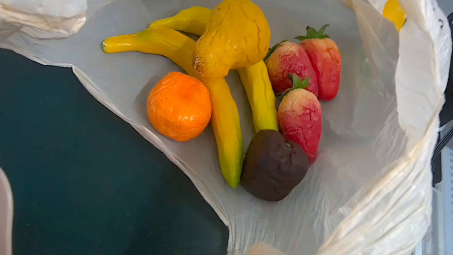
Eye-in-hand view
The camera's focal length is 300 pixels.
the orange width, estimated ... 5.7 cm
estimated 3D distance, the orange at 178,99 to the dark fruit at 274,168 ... 10.4 cm
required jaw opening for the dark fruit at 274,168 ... 5.3 cm
